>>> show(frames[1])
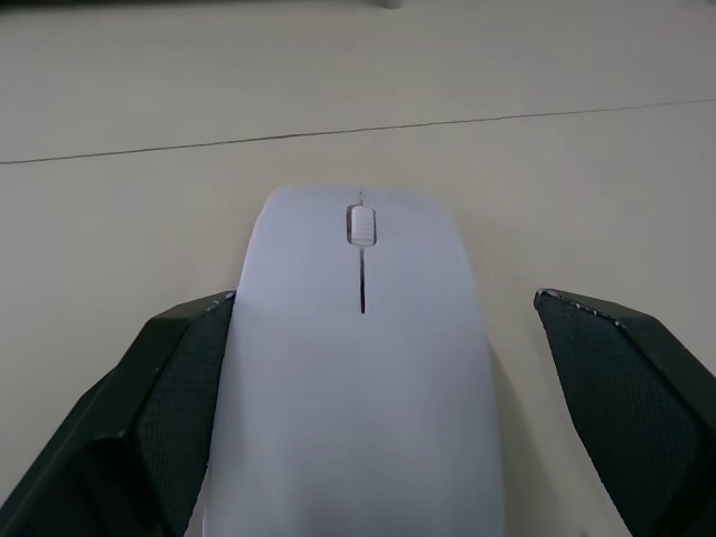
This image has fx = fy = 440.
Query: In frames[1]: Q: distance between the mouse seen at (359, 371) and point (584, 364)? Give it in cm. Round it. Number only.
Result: 4
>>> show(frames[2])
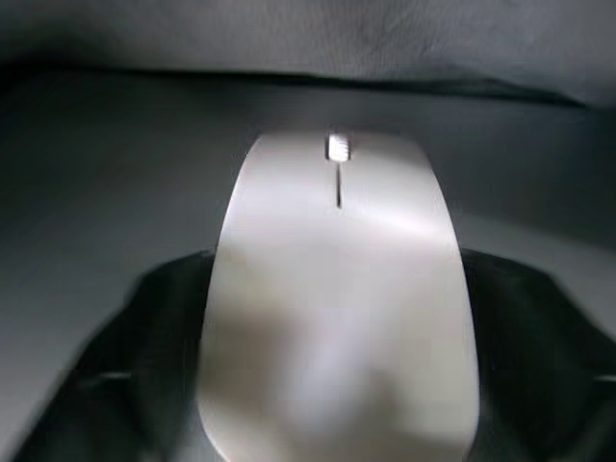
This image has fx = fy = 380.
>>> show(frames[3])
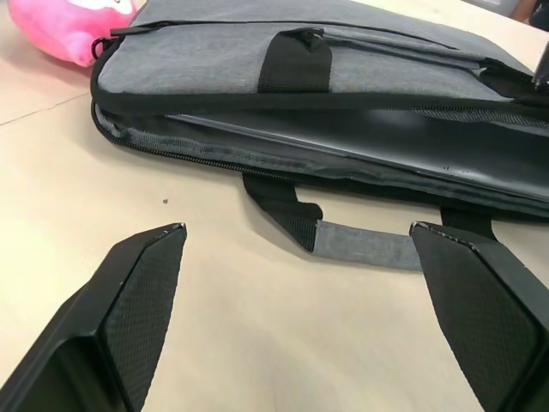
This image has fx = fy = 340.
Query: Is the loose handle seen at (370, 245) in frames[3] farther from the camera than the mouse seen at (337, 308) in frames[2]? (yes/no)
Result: yes
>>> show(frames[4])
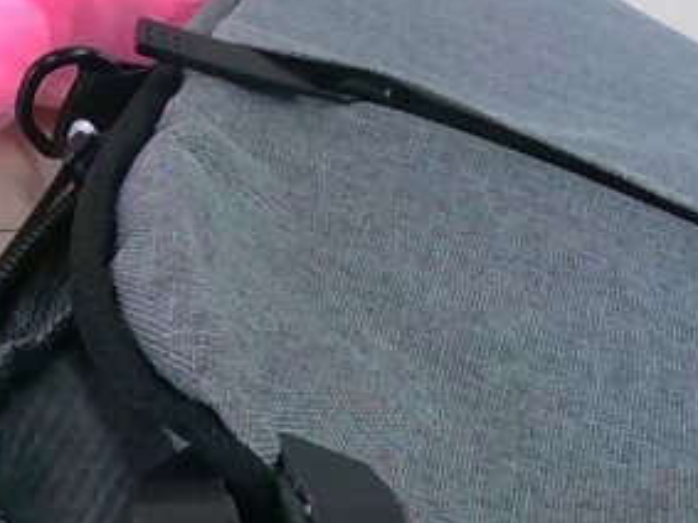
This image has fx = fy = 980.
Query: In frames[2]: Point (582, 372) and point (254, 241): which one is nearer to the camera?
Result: point (582, 372)
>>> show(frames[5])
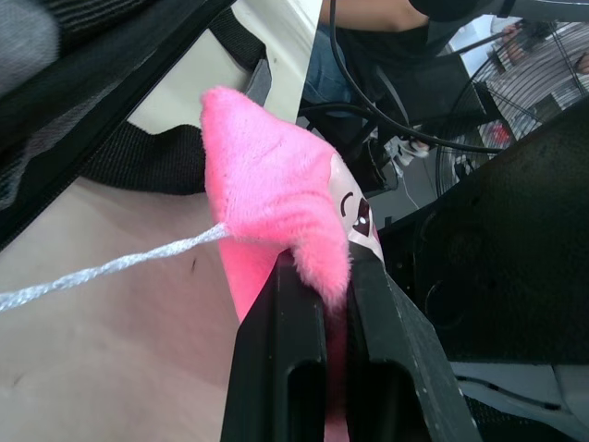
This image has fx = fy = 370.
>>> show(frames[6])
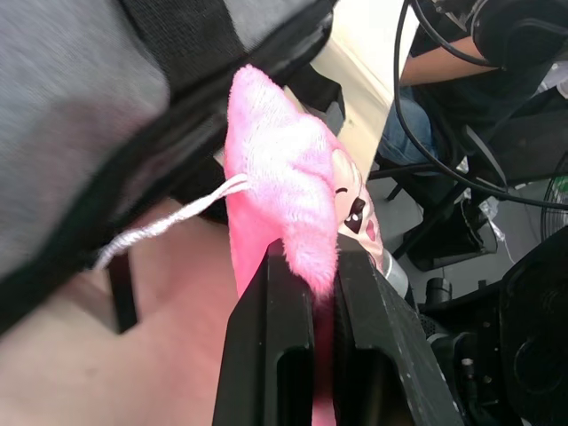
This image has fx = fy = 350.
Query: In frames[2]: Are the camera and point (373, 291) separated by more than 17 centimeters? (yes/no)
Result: no
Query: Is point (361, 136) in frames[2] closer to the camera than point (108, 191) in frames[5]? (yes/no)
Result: yes
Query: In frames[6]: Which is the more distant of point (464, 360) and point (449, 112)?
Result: point (449, 112)
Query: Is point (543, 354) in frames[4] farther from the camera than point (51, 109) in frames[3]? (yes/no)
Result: no
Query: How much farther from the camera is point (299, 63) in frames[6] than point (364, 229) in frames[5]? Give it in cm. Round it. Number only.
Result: 13
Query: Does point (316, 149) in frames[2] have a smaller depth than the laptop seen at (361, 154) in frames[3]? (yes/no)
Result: yes
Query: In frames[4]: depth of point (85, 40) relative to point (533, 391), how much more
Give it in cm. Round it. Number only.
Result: 5
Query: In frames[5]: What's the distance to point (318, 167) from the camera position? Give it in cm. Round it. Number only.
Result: 10
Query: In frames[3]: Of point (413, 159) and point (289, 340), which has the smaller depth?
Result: point (289, 340)
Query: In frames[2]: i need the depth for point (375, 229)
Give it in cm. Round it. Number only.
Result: 8
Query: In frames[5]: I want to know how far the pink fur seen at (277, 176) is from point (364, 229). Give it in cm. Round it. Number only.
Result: 3
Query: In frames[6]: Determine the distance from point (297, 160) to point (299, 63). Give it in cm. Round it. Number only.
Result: 17
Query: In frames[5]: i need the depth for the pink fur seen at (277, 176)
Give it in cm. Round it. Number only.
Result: 9
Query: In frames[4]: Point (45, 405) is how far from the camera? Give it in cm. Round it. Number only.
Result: 11
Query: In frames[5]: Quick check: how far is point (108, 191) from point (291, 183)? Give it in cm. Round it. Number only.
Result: 8
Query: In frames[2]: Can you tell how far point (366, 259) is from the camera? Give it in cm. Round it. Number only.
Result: 8
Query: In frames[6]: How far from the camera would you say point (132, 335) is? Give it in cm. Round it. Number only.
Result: 15
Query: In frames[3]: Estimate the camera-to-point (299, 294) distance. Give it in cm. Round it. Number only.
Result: 16
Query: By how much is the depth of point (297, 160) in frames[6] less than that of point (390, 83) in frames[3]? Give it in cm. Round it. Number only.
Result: 9
